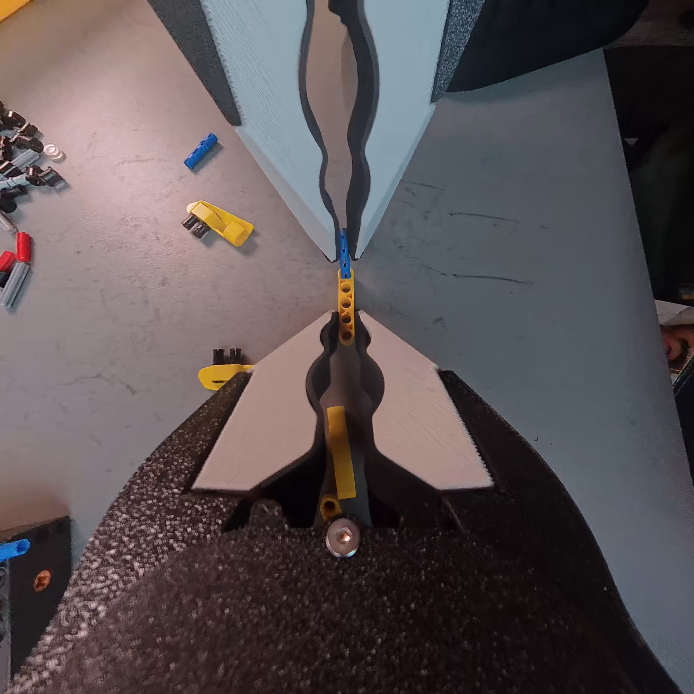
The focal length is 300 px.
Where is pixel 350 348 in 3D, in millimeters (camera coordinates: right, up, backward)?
(2, 0, -151)

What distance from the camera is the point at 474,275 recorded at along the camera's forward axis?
0.523ft

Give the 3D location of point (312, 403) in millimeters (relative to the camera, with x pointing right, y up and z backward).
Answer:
(-10, -16, -87)

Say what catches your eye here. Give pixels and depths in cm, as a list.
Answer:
- grey table (517,375): 14.8 cm

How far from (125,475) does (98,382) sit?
0.046 m

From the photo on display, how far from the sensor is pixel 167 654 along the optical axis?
0.041 m

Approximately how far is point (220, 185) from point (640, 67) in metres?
0.376

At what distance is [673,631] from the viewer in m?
0.124

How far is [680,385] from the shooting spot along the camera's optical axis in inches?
5.90

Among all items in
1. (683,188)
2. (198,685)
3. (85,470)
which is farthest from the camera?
(683,188)

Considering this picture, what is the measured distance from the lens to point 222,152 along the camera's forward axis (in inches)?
6.93

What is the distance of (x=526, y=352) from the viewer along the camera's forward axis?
15.0 centimetres

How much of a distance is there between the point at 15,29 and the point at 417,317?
0.313 metres

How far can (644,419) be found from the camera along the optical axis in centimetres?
14.3

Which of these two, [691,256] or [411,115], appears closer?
[411,115]

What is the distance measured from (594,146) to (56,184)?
1.016 ft

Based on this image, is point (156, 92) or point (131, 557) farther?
point (156, 92)

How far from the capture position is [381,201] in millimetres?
116
